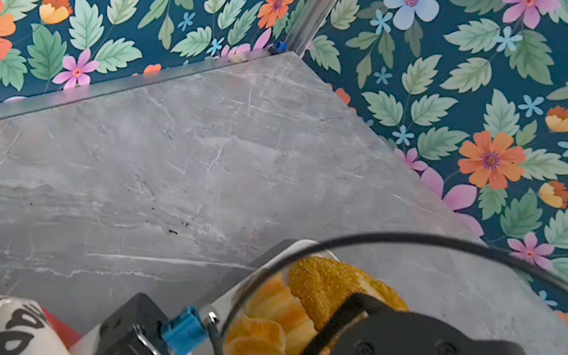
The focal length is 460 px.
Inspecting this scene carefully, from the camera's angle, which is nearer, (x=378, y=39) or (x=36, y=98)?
(x=36, y=98)

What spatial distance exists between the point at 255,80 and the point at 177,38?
0.149m

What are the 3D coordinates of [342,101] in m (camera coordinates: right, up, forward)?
(0.090, 0.123, 0.828)

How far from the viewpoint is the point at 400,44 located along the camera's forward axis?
82.1cm

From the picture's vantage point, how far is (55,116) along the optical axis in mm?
473

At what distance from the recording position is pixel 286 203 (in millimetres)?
589

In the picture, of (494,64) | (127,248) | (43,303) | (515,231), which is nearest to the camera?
(43,303)

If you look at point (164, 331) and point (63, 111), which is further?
point (63, 111)

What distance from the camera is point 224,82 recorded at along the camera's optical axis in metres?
0.687

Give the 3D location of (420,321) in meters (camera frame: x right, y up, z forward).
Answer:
(0.046, -0.048, 0.179)

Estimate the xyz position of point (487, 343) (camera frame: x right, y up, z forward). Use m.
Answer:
(0.065, -0.052, 0.174)

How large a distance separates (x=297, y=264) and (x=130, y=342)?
1.073 feet

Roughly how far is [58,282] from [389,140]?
648mm

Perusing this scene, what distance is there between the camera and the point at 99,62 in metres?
0.547

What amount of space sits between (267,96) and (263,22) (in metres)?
0.143

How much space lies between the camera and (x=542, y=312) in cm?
72.8

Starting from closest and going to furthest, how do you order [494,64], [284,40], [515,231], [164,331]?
[164,331] → [494,64] → [515,231] → [284,40]

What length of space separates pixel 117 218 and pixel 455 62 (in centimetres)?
58.4

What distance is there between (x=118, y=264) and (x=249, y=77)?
401 millimetres

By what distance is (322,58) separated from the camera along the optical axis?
903 mm

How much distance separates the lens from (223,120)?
2.052ft

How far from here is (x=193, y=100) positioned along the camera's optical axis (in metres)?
0.620
